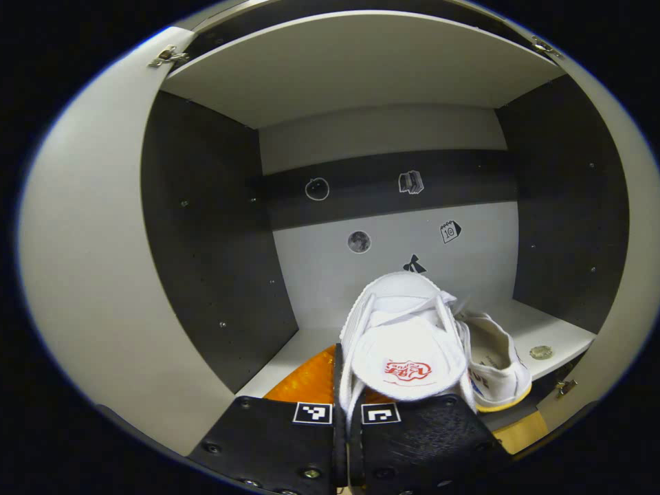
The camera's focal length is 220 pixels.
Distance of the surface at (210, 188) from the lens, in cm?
24

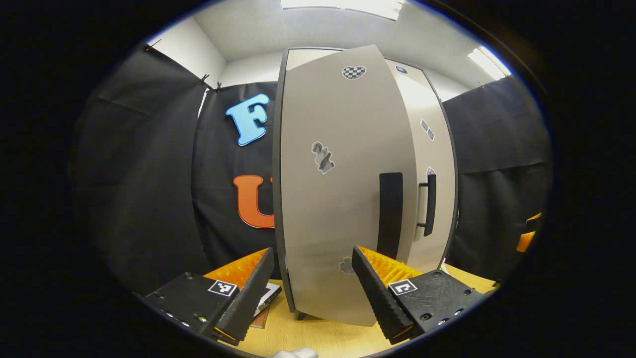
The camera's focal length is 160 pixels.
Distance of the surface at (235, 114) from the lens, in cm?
87

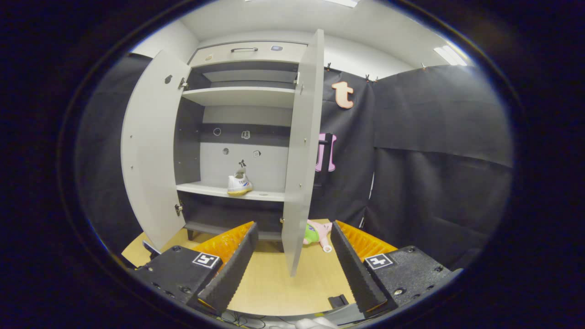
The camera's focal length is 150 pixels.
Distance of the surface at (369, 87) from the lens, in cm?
100

